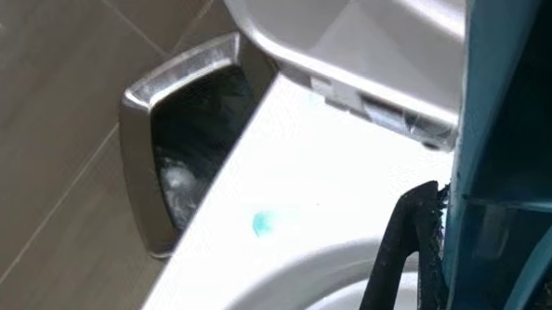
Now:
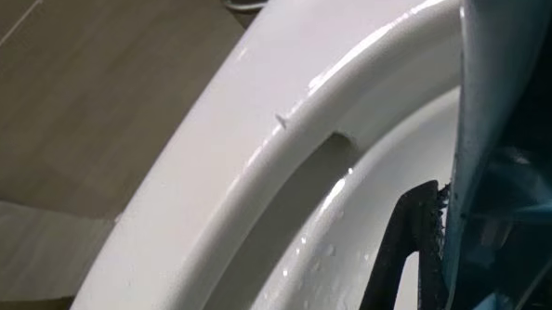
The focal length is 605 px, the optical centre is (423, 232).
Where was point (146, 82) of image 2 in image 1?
[107, 300]
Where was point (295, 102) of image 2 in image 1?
out of view
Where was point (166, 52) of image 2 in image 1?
[122, 274]
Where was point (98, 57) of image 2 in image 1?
[66, 291]
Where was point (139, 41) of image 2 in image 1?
[98, 271]
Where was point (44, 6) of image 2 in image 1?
[19, 266]
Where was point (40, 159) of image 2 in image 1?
out of view
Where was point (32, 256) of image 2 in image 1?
out of view
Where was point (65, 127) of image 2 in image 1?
out of view
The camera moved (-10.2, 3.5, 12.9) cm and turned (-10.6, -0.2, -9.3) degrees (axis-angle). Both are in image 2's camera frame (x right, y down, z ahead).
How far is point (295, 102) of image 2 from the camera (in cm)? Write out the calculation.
Match in image 1: out of view, so can't triangulate
Depth by eye ≈ 23.4 cm
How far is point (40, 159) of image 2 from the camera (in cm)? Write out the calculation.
Match in image 1: out of view, so can't triangulate
Depth by eye ≈ 56.6 cm
